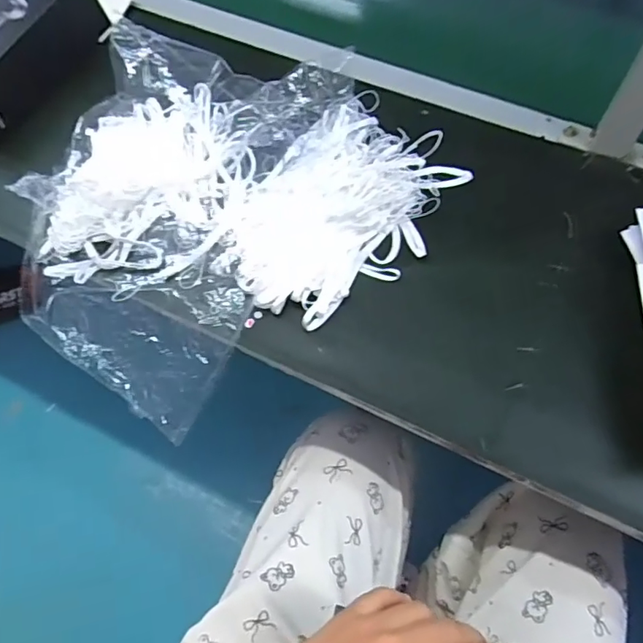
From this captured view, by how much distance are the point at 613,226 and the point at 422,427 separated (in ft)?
0.739

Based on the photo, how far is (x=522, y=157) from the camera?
491mm

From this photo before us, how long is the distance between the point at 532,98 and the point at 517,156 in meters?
0.623

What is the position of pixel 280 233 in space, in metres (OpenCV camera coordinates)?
(-0.034, -0.073, 0.436)

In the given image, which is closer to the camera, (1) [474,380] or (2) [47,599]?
(1) [474,380]

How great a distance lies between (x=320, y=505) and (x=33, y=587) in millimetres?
1116

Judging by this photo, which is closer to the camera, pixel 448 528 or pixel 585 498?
pixel 585 498

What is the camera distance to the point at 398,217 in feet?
1.489

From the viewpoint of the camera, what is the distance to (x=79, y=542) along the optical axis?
1.265 metres

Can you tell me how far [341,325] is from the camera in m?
0.414

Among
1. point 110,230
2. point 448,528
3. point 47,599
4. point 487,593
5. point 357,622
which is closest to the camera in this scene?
point 357,622

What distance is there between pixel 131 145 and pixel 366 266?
239 mm

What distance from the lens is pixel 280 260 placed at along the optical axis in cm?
42.8

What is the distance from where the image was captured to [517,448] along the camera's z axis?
1.231 ft

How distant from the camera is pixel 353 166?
45.4 centimetres

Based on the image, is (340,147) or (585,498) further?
(340,147)

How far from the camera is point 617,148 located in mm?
468

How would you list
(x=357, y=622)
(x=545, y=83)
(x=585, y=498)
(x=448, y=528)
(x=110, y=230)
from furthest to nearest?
(x=545, y=83), (x=448, y=528), (x=110, y=230), (x=585, y=498), (x=357, y=622)

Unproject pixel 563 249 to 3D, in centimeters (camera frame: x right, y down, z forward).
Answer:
(20.1, -5.9, 43.6)

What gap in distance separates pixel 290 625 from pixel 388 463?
6.58 inches

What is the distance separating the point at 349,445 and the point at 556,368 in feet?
0.681

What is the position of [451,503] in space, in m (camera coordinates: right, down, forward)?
(0.135, 0.190, 0.547)

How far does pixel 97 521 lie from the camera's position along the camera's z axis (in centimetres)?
127.9
